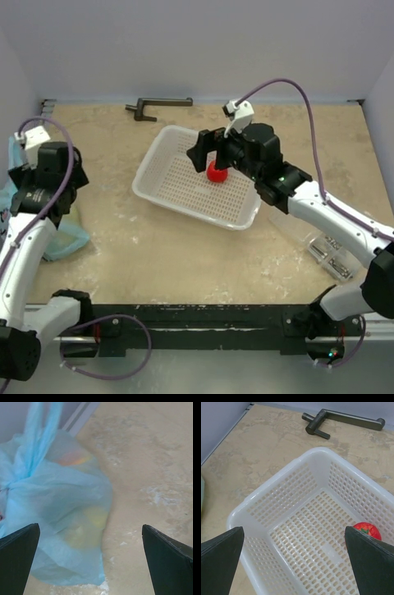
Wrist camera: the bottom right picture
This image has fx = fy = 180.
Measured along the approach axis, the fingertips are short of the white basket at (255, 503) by 6.4 inches.
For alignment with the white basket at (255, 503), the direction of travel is left.
